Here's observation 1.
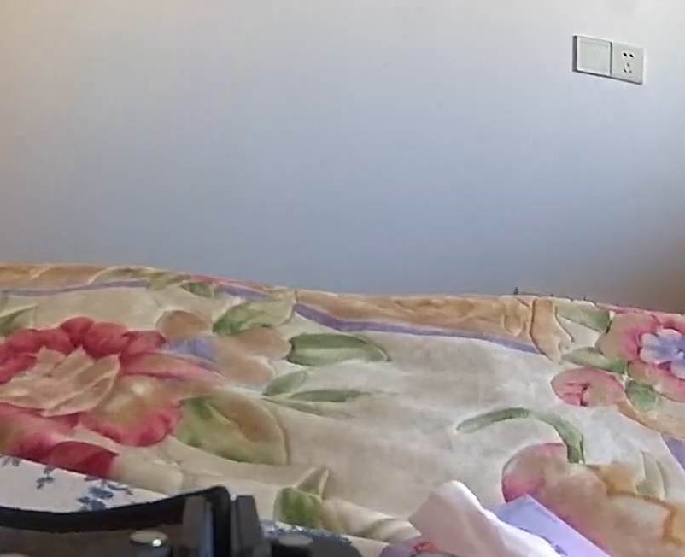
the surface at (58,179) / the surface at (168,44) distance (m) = 0.48
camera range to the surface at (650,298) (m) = 1.43
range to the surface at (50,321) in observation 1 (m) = 0.65
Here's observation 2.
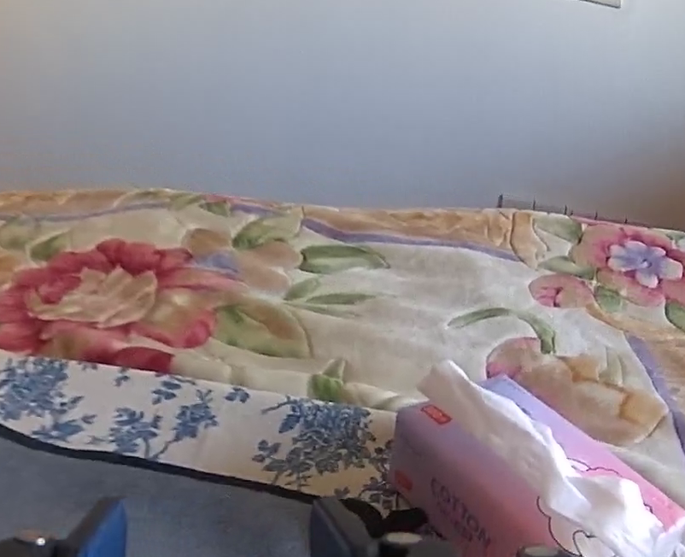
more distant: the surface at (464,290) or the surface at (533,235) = surface at (533,235)
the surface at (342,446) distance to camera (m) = 0.41
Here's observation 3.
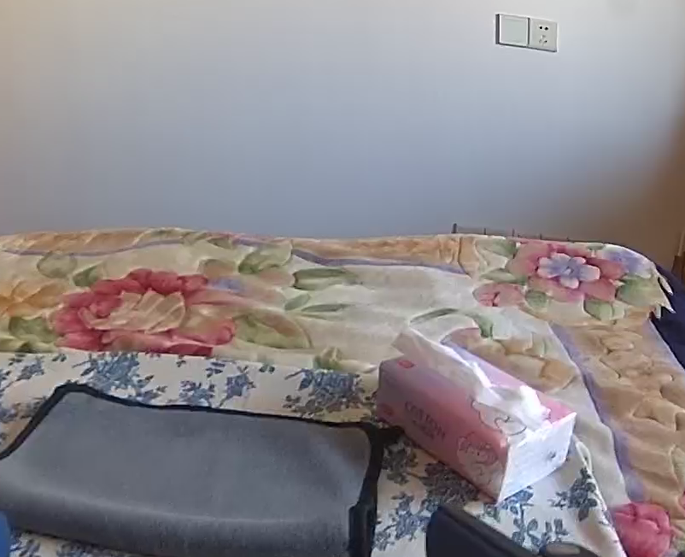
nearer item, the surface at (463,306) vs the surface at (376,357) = surface at (376,357)
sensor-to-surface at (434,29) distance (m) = 1.63
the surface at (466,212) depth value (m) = 1.80
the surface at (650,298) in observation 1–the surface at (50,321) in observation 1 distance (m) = 1.34
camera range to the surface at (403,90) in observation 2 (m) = 1.51
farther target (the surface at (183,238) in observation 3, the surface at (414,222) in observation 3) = surface at (414,222) in observation 3
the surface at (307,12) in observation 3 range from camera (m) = 1.63
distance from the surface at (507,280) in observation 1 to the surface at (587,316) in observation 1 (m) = 0.77
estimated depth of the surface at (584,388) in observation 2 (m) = 0.52
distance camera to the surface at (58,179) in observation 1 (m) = 1.58
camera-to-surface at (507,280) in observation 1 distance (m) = 1.48
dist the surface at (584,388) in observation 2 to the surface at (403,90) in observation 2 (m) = 1.13
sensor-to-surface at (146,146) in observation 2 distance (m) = 1.63
